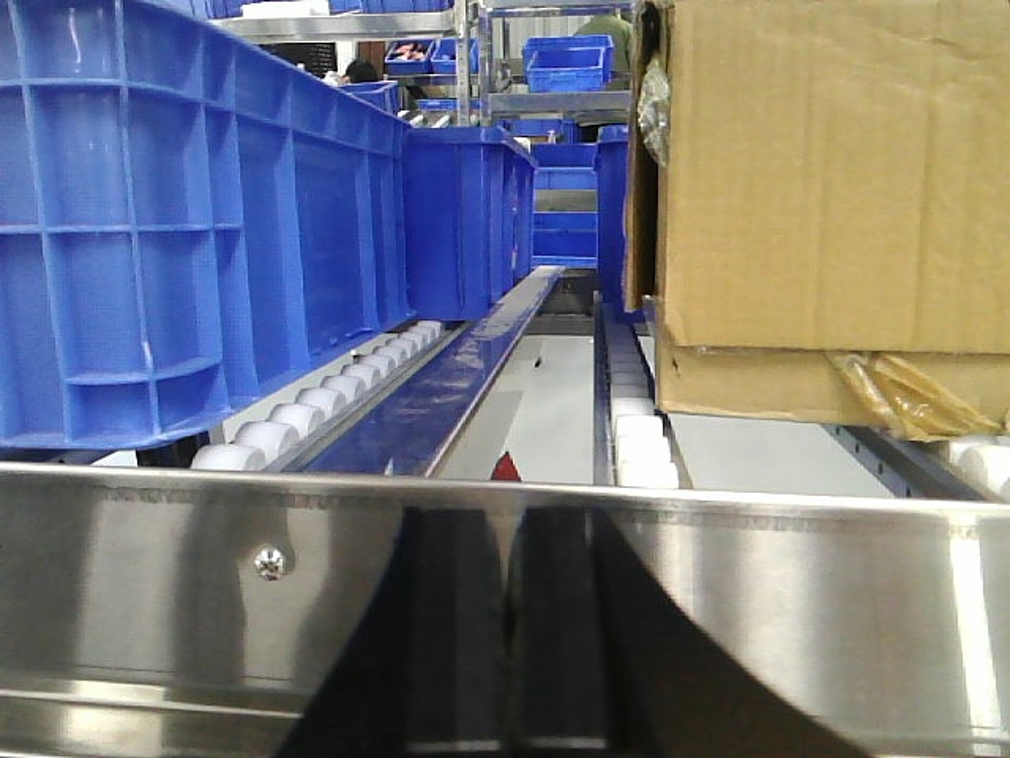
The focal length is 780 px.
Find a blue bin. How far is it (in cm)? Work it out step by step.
Pixel: (464, 243)
Opposite edges: (468, 128), (468, 318)
Size in pixels = 318 - 128 = 190 px
True size ≈ 16.3 cm
Distance = focal length × true size / size in pixels = 780 × 16.3 / 190 = 66.9 cm
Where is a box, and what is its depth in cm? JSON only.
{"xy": [822, 213], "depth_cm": 33.9}
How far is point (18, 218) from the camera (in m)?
0.275
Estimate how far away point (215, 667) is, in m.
0.211
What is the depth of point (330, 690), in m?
0.076
